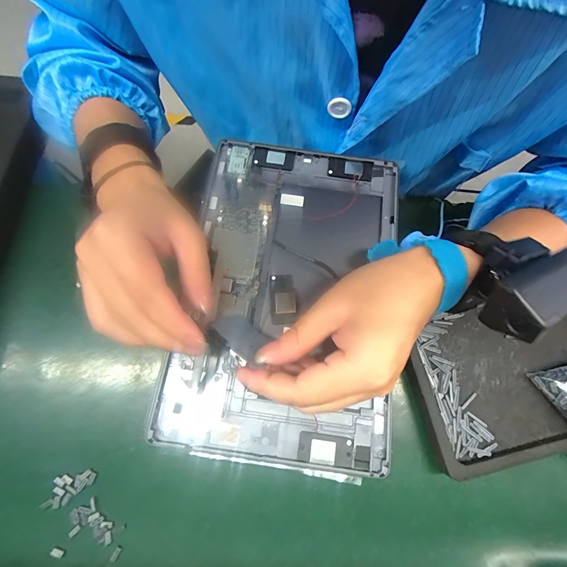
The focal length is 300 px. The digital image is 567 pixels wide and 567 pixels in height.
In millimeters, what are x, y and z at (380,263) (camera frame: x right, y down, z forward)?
(61, -13, 186)

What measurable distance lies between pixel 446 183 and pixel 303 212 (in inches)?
6.37

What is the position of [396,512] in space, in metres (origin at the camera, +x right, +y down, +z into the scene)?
(0.098, 0.196, 0.255)

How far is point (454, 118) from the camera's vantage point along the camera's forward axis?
0.228 meters

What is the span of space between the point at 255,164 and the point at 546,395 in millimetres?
340

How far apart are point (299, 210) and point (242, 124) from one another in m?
0.110

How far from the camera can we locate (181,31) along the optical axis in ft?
0.736

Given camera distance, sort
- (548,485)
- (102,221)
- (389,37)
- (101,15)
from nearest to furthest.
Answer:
(102,221) → (389,37) → (101,15) → (548,485)

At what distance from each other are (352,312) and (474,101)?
0.184m

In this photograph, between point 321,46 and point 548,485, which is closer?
point 321,46

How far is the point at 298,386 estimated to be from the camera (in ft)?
0.510

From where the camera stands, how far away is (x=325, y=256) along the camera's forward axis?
265 millimetres

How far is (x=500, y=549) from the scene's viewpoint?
0.249m

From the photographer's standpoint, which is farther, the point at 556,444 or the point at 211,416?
the point at 556,444

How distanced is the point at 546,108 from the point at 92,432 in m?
0.447

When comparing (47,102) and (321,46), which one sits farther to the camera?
(47,102)

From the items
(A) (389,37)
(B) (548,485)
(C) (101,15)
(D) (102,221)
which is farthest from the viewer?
(B) (548,485)

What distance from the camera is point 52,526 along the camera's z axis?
0.246m

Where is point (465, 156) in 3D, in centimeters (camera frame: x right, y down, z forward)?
(16.4, -11.4, 26.6)

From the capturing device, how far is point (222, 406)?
8.37 inches

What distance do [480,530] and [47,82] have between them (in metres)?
0.529

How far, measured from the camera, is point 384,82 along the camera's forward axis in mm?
212

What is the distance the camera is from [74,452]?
0.266m
